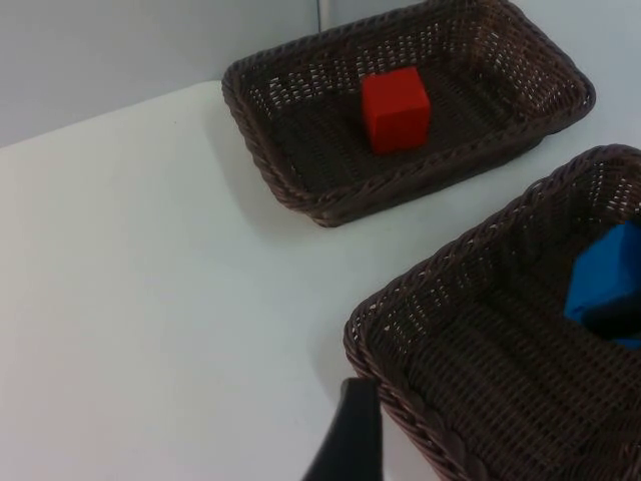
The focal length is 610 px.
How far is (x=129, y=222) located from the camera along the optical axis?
21.93 inches

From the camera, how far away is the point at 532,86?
577mm

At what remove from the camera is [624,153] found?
19.27 inches

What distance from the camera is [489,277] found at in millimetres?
484

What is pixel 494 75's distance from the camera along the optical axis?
61.2cm

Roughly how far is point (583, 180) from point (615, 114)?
160 millimetres

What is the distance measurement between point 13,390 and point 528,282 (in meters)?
0.408

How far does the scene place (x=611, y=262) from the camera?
0.371m

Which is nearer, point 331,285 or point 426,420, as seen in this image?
point 426,420

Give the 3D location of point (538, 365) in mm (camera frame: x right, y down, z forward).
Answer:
(156, 83, 453)

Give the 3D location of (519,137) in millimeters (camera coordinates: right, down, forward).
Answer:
(159, -93, 504)

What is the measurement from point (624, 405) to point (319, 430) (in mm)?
215

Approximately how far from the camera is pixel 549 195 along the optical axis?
18.69 inches

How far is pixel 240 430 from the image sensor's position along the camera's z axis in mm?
447

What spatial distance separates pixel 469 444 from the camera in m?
0.422

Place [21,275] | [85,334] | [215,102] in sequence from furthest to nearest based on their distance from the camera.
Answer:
[215,102] → [21,275] → [85,334]

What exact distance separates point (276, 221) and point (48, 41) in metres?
0.259

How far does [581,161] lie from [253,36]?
1.143 feet

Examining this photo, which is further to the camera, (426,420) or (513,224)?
(513,224)

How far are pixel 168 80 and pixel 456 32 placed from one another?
296mm

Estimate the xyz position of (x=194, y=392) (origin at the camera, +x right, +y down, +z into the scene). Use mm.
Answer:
(-98, 106, 465)

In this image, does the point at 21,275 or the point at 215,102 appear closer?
the point at 21,275

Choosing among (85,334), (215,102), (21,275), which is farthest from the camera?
(215,102)
